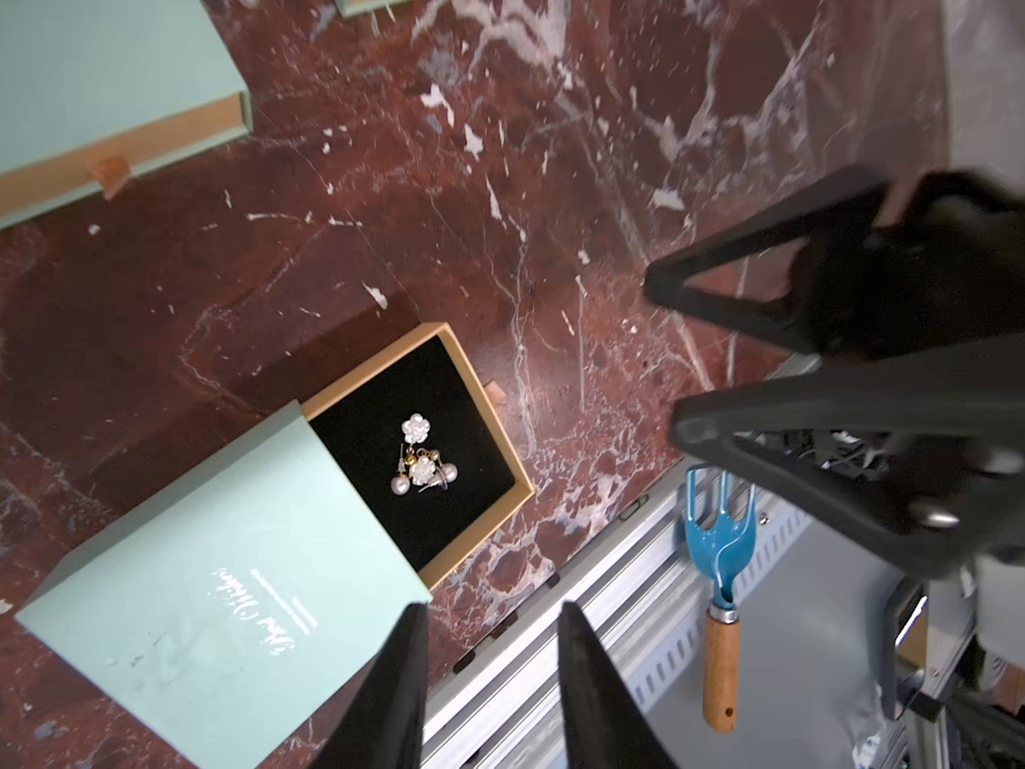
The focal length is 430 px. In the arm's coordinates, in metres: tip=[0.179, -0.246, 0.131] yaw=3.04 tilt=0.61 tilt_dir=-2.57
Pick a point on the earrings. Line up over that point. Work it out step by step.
Earrings: at (422, 459)
Going straight down, the gripper lands at: (379, 488)
Error right in the image: about 0.018 m
Error up in the image: about 0.011 m
Image right, in the arm's axes = (cos(yaw), sin(yaw)) = (cos(3.04), sin(3.04)) = (-0.995, 0.101)
Image up, in the arm's axes = (-sin(yaw), cos(yaw)) = (-0.101, -0.995)
Move = error right * image right + error up * image up = 0.018 * (-0.995, 0.101) + 0.011 * (-0.101, -0.995) = (-0.019, -0.009) m
New position = tip + move = (0.179, -0.246) + (-0.019, -0.009) = (0.160, -0.255) m
Length of the move = sqrt((-0.019)^2 + (-0.009)^2) = 0.021 m
Already lined up (within 0.02 m)? 0.021 >= 0.02, so no
